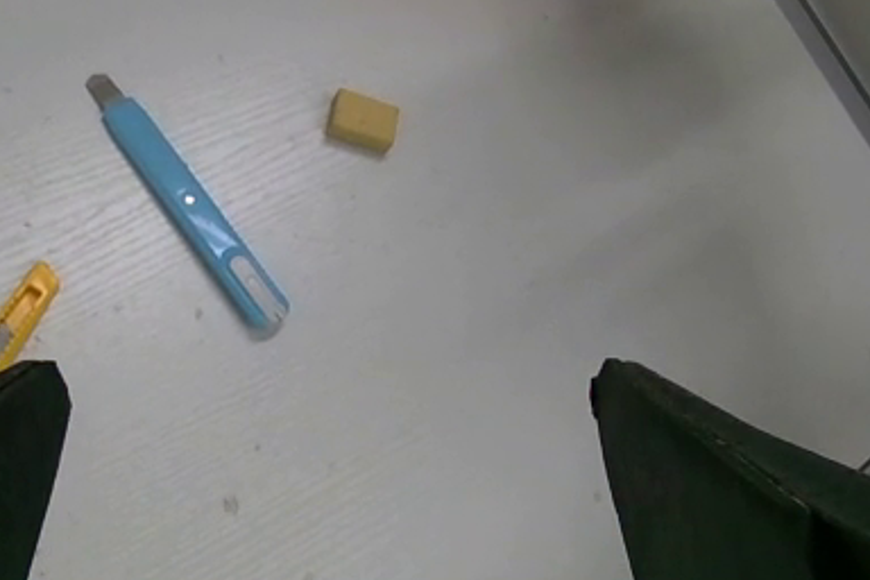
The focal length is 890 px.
<question>if the hand moves 0.2 m straight ahead, does it still fall short of the tan cube near 359,121</question>
<answer>Yes.</answer>
<question>How far are the tips of the gripper jaws from the yellow cutter near 5,320? Answer in a sentence.</question>
<answer>The gap between the jaw tips and the yellow cutter near 5,320 is about 0.253 m.</answer>
<question>How far in the gripper's pointing direction does the blue pen near 186,209 lie beyond the fingertips? Answer in a sentence.</question>
<answer>Looking down the gripper's axis, the fingertips are behind the blue pen near 186,209 by 0.191 m.</answer>
<question>In image terms, is the blue pen near 186,209 left of the end effector?</question>
<answer>Yes.</answer>
